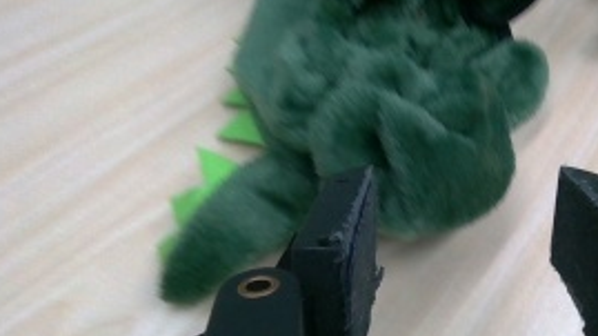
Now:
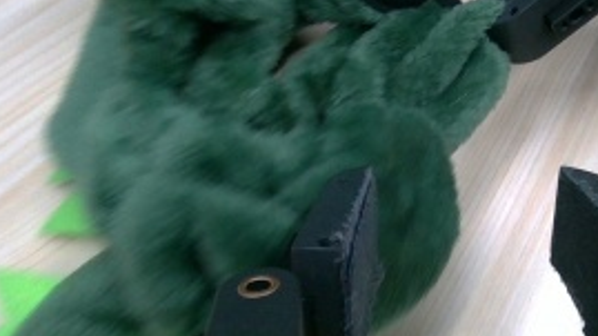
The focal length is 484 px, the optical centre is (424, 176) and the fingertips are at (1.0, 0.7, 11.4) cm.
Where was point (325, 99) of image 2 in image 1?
[430, 63]
